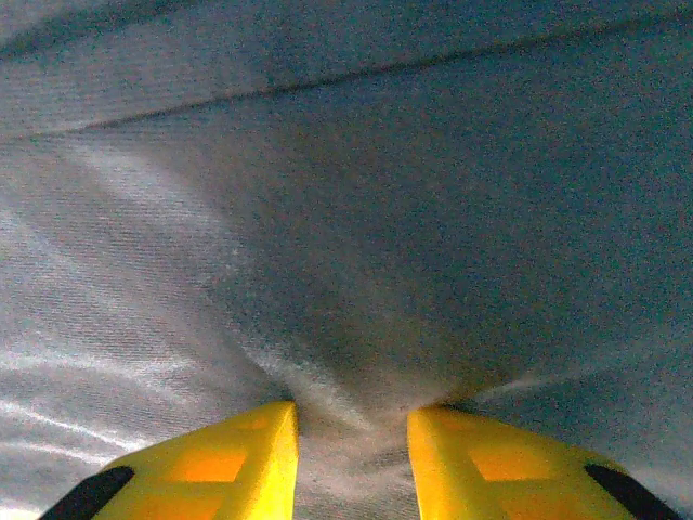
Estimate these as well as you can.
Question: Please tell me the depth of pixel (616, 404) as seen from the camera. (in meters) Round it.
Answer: 0.08 meters

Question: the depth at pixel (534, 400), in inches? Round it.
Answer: 3 inches

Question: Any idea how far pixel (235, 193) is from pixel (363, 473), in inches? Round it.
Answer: 3 inches

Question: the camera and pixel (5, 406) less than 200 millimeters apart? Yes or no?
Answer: Yes

